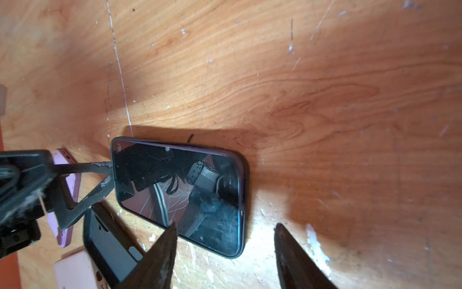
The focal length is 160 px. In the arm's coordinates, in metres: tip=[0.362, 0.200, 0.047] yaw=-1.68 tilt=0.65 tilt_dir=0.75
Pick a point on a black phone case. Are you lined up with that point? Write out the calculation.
Black phone case: pixel (242, 213)
Going straight down, the gripper lands at: (238, 216)
Gap right in the picture ≈ 0.003 m
Gap up in the picture ≈ 0.002 m
Picture right, in the arm's axes = (cos(yaw), sin(yaw)) = (cos(-1.68), sin(-1.68)) = (-0.109, -0.994)
Picture up, in the arm's axes = (-sin(yaw), cos(yaw)) = (0.994, -0.109)
Move = gap right × picture right + gap up × picture up = 0.003 × (-0.109, -0.994) + 0.002 × (0.994, -0.109) = (0.002, -0.003) m
Target = tip + move = (0.362, 0.200) + (0.002, -0.003) = (0.364, 0.197) m
Distance to move = √(0.002² + (-0.003)²) = 0.004 m
Lined up (within 0.02 m)? 0.004 < 0.02, so yes
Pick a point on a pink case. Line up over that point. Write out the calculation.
Pink case: pixel (61, 158)
Going straight down, the gripper lands at: (238, 216)
Gap right in the picture ≈ -0.290 m
Gap up in the picture ≈ 0.015 m
Picture right, in the arm's axes = (cos(yaw), sin(yaw)) = (cos(-1.68), sin(-1.68)) = (-0.109, -0.994)
Picture up, in the arm's axes = (-sin(yaw), cos(yaw)) = (0.994, -0.109)
Move = gap right × picture right + gap up × picture up = -0.290 × (-0.109, -0.994) + 0.015 × (0.994, -0.109) = (0.047, 0.287) m
Target = tip + move = (0.362, 0.200) + (0.047, 0.287) = (0.409, 0.487) m
Distance to move = √(0.047² + 0.287²) = 0.291 m
Lined up to begin with (within 0.02 m)? 0.291 ≥ 0.02, so no
